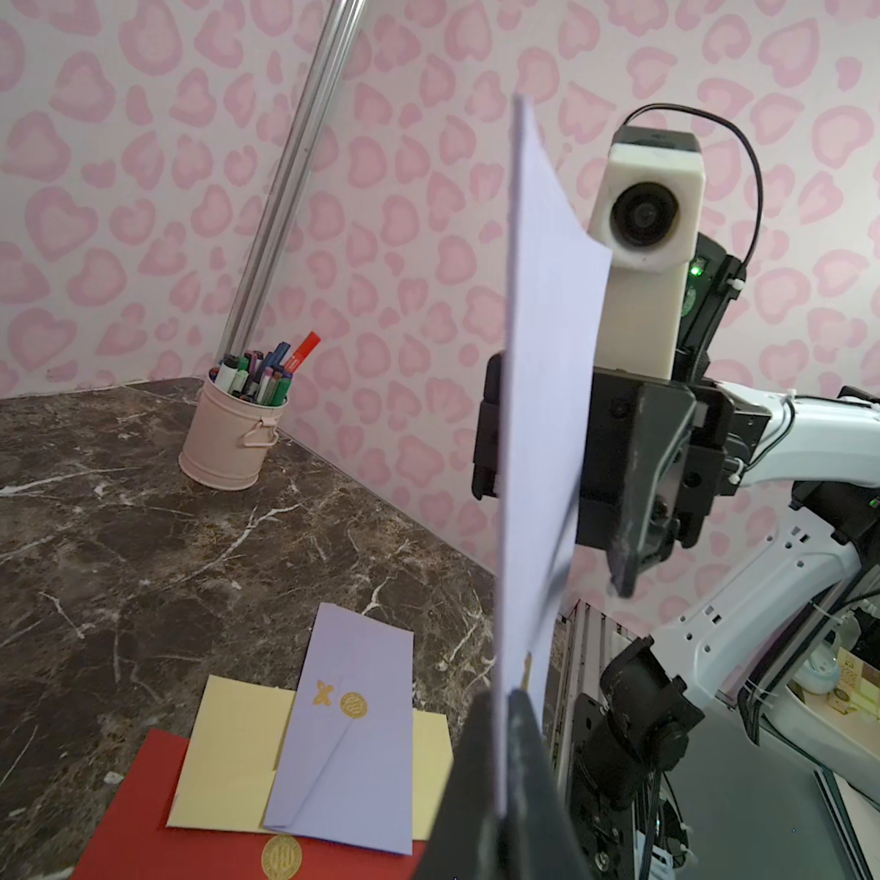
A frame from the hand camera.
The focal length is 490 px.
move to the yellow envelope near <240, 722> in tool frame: left 204 millimetres; down 272 millimetres; forward 188 millimetres
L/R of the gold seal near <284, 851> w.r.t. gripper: left
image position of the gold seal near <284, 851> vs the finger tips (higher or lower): lower
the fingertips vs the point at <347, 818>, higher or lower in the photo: higher
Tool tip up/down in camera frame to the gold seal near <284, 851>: down
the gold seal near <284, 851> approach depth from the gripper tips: 116 millimetres
